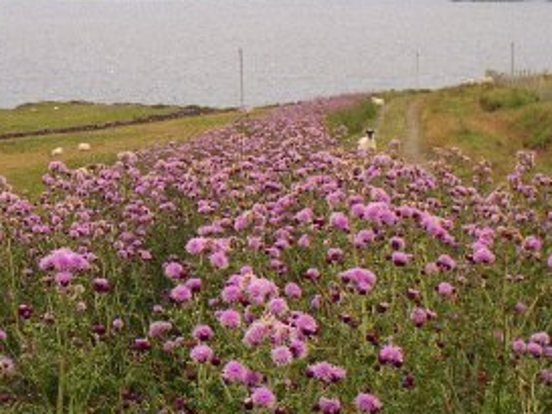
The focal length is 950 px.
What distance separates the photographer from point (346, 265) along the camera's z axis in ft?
22.6

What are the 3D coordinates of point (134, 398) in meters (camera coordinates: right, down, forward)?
(-1.08, 1.47, 7.21)

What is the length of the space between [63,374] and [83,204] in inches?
195

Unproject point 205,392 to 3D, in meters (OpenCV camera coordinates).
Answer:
(-0.33, 0.86, 4.37)

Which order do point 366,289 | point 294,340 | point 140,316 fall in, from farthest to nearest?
1. point 140,316
2. point 366,289
3. point 294,340

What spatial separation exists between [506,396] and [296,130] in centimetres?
1401

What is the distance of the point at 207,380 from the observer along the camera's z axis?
4.43 m

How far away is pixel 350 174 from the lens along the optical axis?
8744 mm

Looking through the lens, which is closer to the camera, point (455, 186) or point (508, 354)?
point (508, 354)

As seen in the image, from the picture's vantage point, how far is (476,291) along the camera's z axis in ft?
22.9

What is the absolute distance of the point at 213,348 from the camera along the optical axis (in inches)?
194

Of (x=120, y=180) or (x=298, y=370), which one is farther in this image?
(x=120, y=180)

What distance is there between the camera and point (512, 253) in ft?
25.7

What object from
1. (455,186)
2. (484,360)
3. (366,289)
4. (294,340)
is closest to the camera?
(294,340)

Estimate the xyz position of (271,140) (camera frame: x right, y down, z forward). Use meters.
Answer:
(-0.08, -1.17, 16.74)

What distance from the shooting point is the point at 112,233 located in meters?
8.89

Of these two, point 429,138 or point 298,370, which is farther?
point 429,138

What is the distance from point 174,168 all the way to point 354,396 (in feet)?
23.6

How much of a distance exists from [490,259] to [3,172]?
118 feet

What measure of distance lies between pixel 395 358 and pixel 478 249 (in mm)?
1574

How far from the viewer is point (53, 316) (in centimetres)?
581

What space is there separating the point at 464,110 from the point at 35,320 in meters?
41.9

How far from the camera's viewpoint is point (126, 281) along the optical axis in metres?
9.48
